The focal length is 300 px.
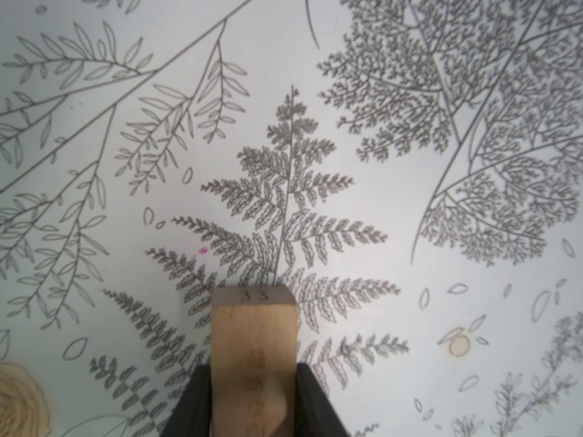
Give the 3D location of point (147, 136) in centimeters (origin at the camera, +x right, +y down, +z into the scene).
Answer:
(-4.3, -2.3, 8.3)

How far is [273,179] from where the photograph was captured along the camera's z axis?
0.094m

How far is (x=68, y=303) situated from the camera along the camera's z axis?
84mm

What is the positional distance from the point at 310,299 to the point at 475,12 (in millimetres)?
100

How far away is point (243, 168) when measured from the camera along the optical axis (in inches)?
3.59

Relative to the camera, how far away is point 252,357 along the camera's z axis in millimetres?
86

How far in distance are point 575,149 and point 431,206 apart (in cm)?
5.3

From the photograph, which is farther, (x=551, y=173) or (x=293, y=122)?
(x=551, y=173)

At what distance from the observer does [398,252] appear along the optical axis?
0.349ft

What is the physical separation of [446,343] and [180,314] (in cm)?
9.2

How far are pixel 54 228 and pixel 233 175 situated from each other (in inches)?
2.21

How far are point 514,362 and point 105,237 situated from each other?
0.147m

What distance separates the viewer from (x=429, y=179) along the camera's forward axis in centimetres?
10.5

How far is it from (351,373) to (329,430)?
3.8cm

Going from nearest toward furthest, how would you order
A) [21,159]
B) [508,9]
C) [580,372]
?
[21,159]
[508,9]
[580,372]

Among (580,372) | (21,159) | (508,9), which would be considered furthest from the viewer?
(580,372)

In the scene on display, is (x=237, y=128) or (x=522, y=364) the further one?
(x=522, y=364)

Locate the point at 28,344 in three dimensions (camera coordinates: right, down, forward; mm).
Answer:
(-82, 37, 83)

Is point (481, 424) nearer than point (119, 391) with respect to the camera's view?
No

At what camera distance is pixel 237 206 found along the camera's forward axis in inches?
3.63

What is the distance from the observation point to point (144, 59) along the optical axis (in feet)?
0.264

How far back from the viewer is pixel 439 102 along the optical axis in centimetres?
10.2

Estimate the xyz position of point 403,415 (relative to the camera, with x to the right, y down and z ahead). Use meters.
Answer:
(0.038, 0.065, 0.115)
